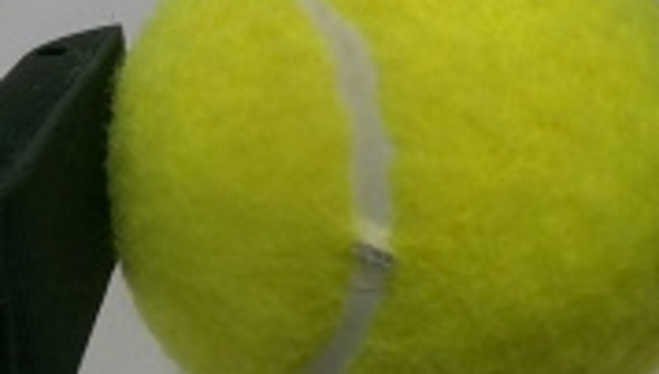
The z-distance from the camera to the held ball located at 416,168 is 7.2cm.
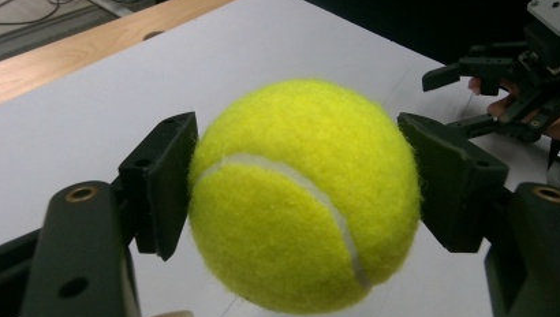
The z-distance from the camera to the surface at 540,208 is 6.5cm.
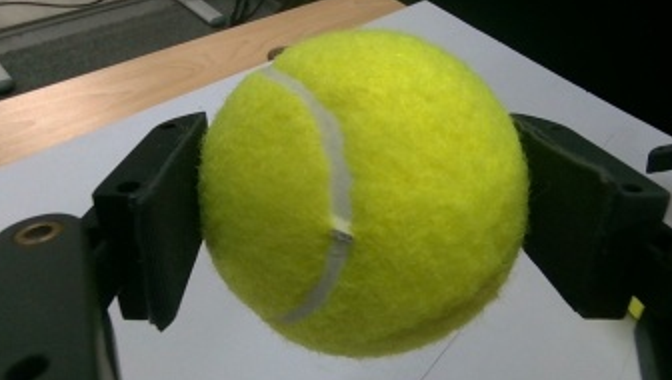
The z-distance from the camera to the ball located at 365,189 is 7.3cm.
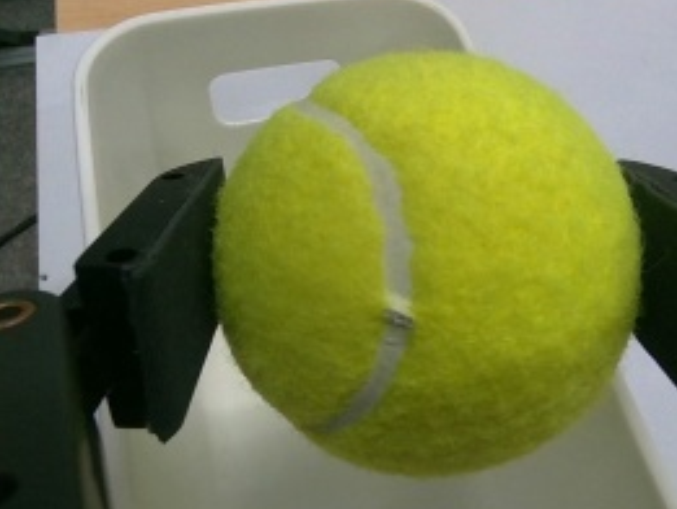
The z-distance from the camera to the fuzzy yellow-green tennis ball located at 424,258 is 7.2cm.
